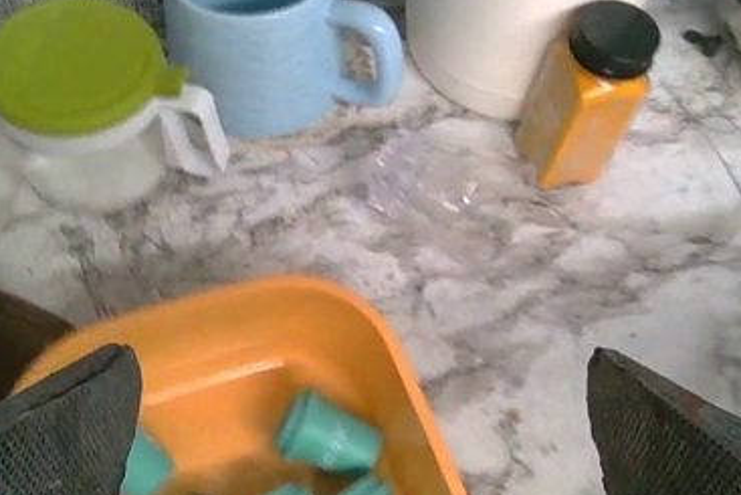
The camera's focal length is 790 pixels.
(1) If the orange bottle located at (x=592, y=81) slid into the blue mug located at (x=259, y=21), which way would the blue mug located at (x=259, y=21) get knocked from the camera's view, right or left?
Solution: left
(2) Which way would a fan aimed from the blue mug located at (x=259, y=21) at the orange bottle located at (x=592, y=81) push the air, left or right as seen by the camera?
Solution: right
